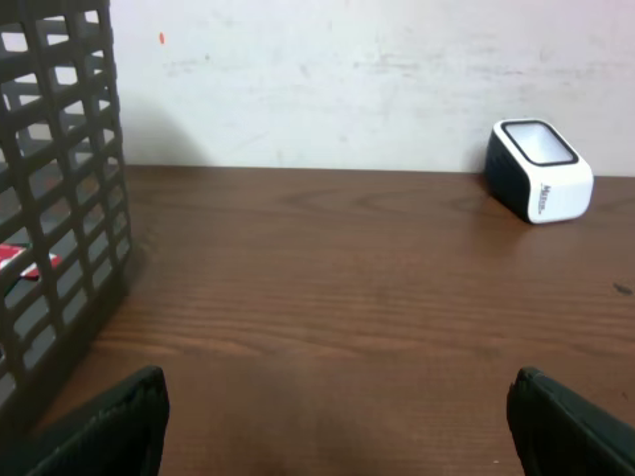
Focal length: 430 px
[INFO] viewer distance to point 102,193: 0.297 metres
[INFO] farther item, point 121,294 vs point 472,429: point 121,294
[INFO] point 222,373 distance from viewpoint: 0.305 metres
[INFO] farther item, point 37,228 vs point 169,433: point 169,433
